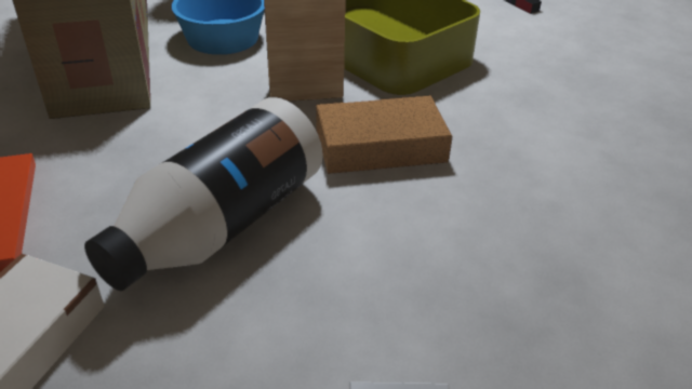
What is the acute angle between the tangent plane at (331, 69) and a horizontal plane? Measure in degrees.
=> 90°.
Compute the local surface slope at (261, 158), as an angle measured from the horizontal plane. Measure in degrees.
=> 45°.
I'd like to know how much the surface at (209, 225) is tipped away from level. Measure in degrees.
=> 73°.
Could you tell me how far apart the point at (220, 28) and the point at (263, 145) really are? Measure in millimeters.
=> 202 millimeters.
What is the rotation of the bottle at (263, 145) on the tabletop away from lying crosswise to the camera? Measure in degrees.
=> 54°.
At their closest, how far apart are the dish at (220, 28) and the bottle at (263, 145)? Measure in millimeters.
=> 142 millimeters.
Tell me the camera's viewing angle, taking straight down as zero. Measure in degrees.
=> 51°.
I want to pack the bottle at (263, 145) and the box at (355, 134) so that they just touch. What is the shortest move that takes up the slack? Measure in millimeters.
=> 15 millimeters.
